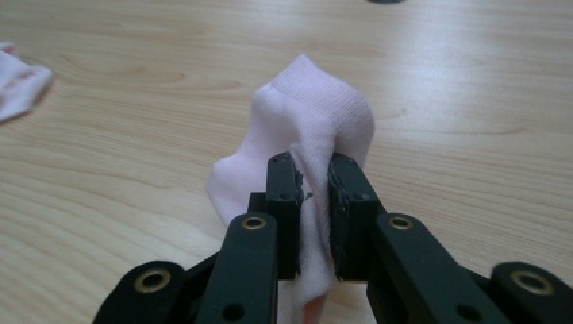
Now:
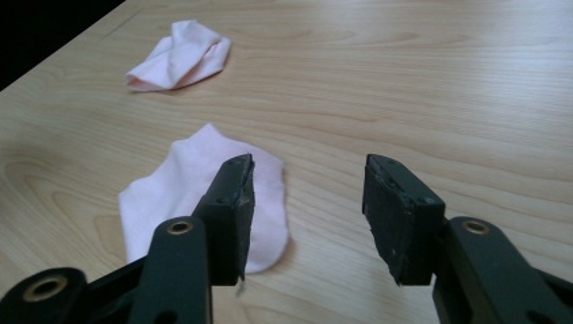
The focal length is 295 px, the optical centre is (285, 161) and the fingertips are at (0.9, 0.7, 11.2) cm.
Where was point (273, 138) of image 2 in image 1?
[54, 207]
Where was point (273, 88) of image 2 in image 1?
[80, 139]
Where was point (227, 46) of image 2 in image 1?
[44, 80]
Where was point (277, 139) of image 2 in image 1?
[60, 208]
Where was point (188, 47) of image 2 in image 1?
out of view
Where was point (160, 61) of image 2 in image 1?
out of view
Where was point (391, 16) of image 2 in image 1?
[224, 59]
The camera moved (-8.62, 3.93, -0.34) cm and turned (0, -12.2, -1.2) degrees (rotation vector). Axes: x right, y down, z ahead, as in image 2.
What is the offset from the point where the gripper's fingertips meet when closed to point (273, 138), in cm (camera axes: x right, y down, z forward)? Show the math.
In image 1: (54, 207)
Lens distortion: small
With the camera's turn undone = (54, 207) rotated by (0, 12.2, 1.2) degrees = (141, 198)
Disparity in x = 141 - 273 = -132 px
Pixels from centre = 141 - 285 = -144 px
Depth = (focal length · move right - pixels from centre · move ahead) / disparity = (295 · (-8.62) - (-144) · (-0.34)) / (-132) = (-2542.9 - 48.96) / (-132) = -2591.86 / (-132) = 19.6 cm
Right of the camera = (x - centre x) · depth / focal length = (273 - 285) · 19.6 / 295 = -0.8 cm
Down from the camera = (y - centre y) · depth / focal length = (138 - 161) · 19.6 / 295 = -1.5 cm
From the fingertips = (right, down, depth) - fingertips = (-0.8, -1.5, 19.6) - (0.9, 0.7, 11.2) = (-1.7, -2.2, 8.4) cm
Between the fingers? no
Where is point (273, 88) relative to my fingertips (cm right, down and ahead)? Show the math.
In image 1: (80, 139)
Lens distortion: small
With the camera's turn undone = (80, 139) rotated by (0, 12.2, 1.2) degrees = (163, 138)
Disparity in x = 163 - 273 = -110 px
Pixels from centre = 163 - 285 = -122 px
Depth = (focal length · move right - pixels from centre · move ahead) / disparity = (295 · (-8.62) - (-122) · (-0.34)) / (-110) = (-2542.9 - 41.48) / (-110) = -2584.38 / (-110) = 23.5 cm
Right of the camera = (x - centre x) · depth / focal length = (273 - 285) · 23.5 / 295 = -1.0 cm
Down from the camera = (y - centre y) · depth / focal length = (88 - 161) · 23.5 / 295 = -5.8 cm
From the fingertips = (right, down, depth) - fingertips = (-1.0, -5.8, 23.5) - (0.9, 0.7, 11.2) = (-1.9, -6.5, 12.3) cm
Between the fingers? no
